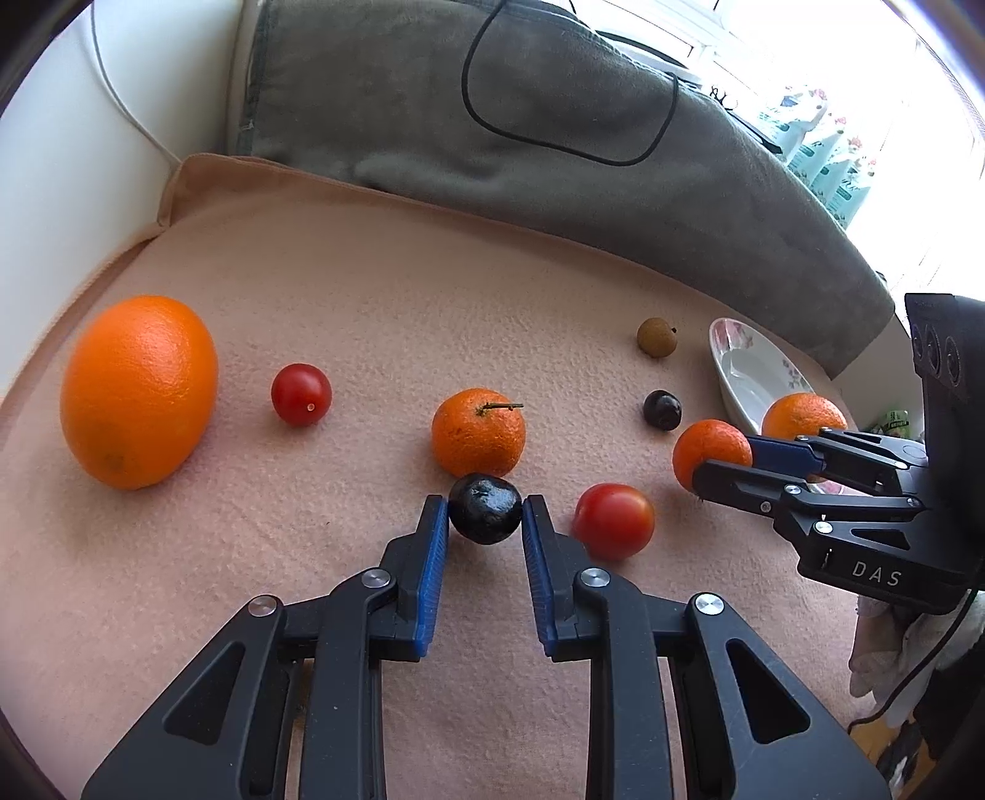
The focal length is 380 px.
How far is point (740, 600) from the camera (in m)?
0.140
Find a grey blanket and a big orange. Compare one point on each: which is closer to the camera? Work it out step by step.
Grey blanket: pixel (405, 120), depth ≈ 22.2 cm
Big orange: pixel (477, 434), depth ≈ 13.5 cm
Comparison: 13.5 < 22.2
Closer: big orange
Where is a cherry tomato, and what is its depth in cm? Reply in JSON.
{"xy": [614, 515], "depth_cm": 12.9}
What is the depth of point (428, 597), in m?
0.074
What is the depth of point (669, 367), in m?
0.247
